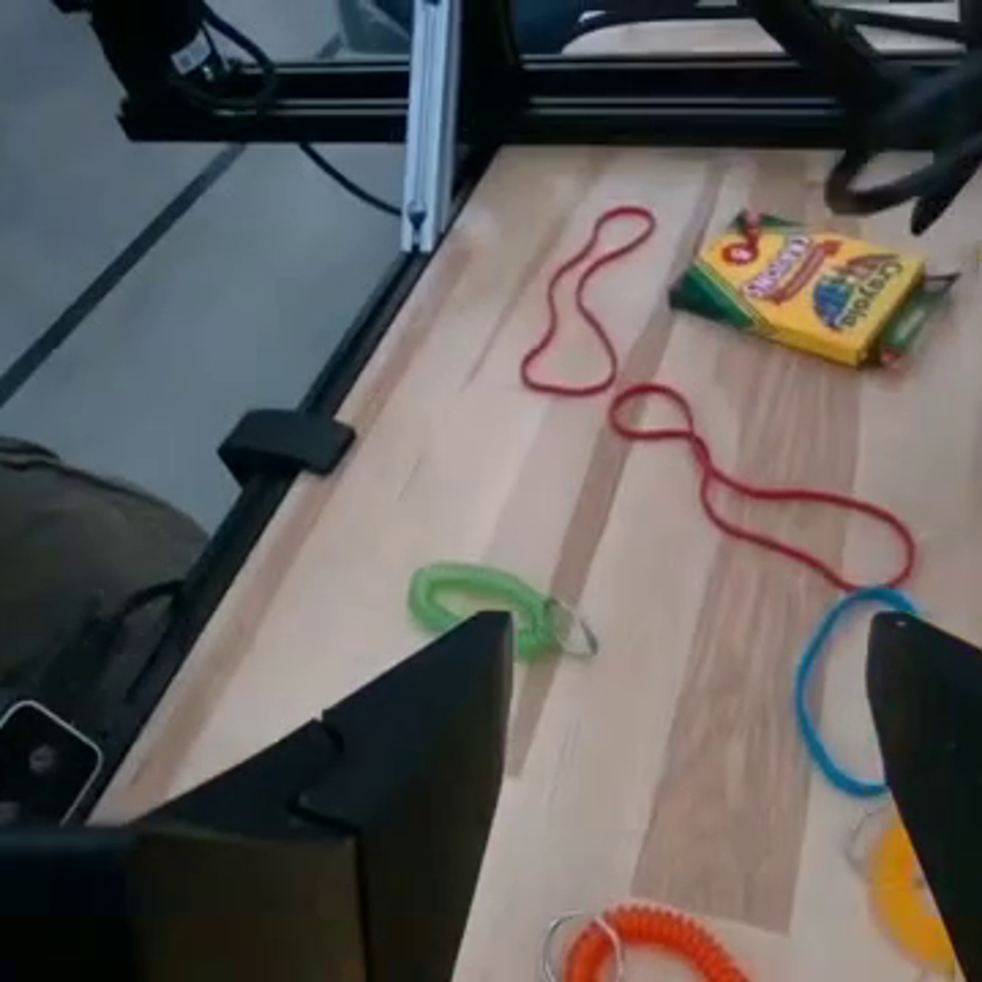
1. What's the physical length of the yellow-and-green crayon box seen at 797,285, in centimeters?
It's 10.6 centimeters long.
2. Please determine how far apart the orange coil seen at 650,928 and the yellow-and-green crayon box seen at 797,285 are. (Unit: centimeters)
Around 27.6 centimeters, point to point.
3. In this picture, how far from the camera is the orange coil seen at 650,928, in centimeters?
That's 24.7 centimeters.
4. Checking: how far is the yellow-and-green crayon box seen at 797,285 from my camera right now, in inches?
Looks like 15.8 inches.
